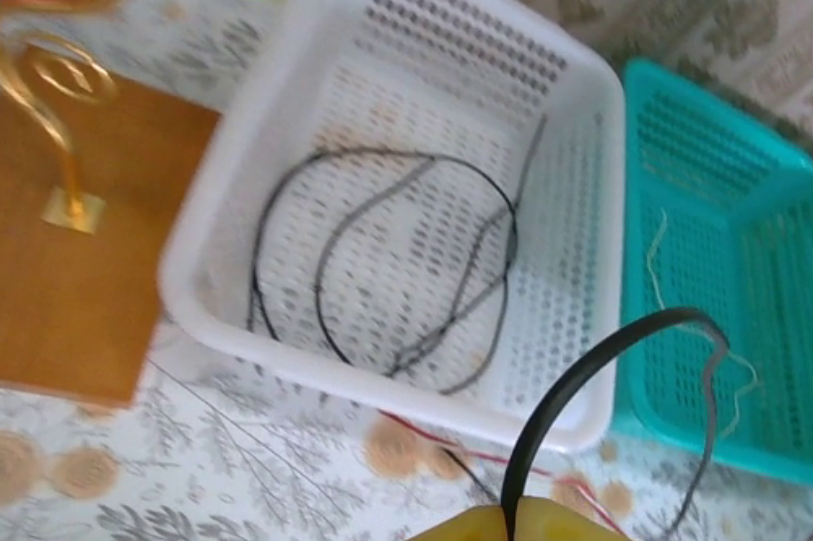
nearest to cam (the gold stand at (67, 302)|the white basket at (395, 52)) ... The gold stand
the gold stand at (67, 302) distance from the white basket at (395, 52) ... 31.8 cm
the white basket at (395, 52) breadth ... 26.7 cm
